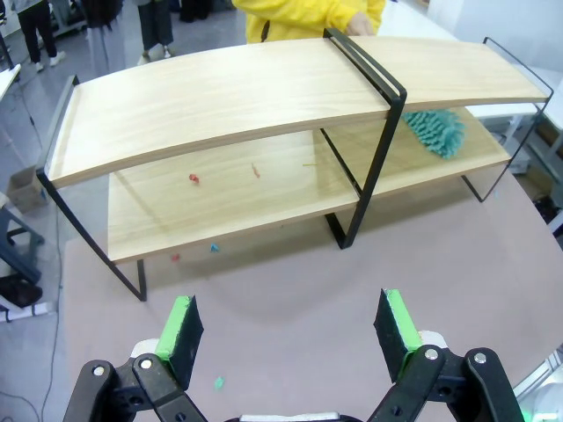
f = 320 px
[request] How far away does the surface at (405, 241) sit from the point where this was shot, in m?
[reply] 0.640 m
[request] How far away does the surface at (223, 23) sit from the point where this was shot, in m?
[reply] 2.676 m
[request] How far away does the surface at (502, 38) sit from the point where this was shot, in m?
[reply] 1.433 m
